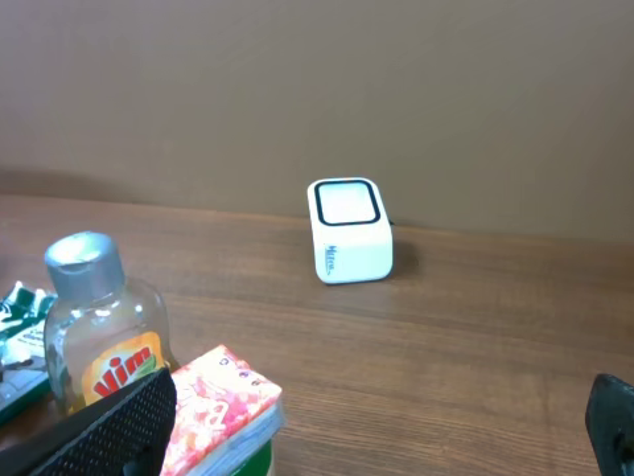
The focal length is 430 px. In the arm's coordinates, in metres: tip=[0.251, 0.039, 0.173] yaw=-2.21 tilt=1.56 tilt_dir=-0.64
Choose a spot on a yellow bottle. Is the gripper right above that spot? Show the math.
Yellow bottle: pixel (108, 349)
Spot straight below the gripper: below the image
Offset right in the image ≈ -0.139 m
Offset up in the image ≈ 0.101 m
Image right, in the arm's axes = (cos(yaw), sin(yaw)) = (cos(-2.21), sin(-2.21)) = (-0.597, -0.803)
Image up, in the arm's axes = (-sin(yaw), cos(yaw)) = (0.803, -0.597)
Move = offset right * image right + offset up * image up = -0.139 * (-0.597, -0.803) + 0.101 * (0.803, -0.597) = (0.164, 0.051) m
New position = tip + move = (0.251, 0.039) + (0.164, 0.051) = (0.415, 0.090) m
Length of the move = sqrt(0.164^2 + 0.051^2) = 0.172 m
Lined up (within 0.02 m)? 0.172 >= 0.02, so no
